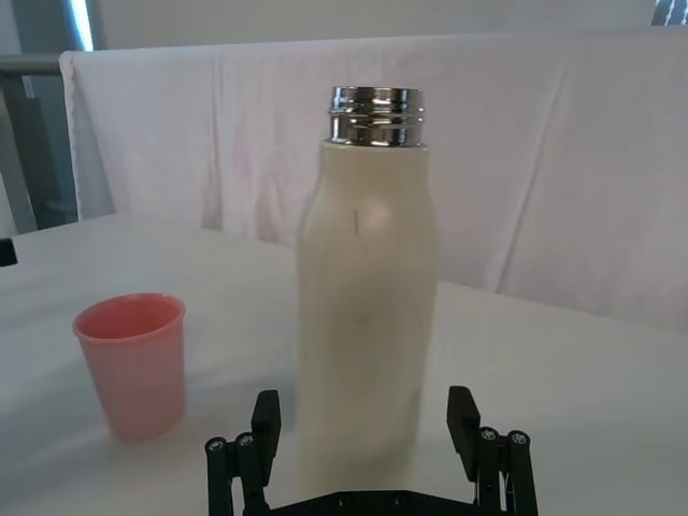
Query: Quick sanity check: the thermos at (368, 291) more than 0.2 m out from the camera?
Result: No
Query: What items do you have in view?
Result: A bottle, a cup, a table, a hanging cloth and black gripper fingers.
Query: Where along the depth axis is the spot at (485, 483), counting from the camera?
Result: 0.138 m
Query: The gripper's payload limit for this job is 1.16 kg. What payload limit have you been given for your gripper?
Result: My gripper's payload limit is 1.16 kg.
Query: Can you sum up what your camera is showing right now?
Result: A cream bottle with a shiny metal neck stands between my black gripper fingers on a white table, with a pink cup off to the left.
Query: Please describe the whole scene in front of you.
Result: A white tabletop holds a pale bottle and an empty-handed-looking setup around it, with a pinkish-red cup to the left of the bottle. My black gripper fingers reach in from the bottom, on either side of the bottle. Behind the table hangs a pale, creased cloth, with a light wall above it.
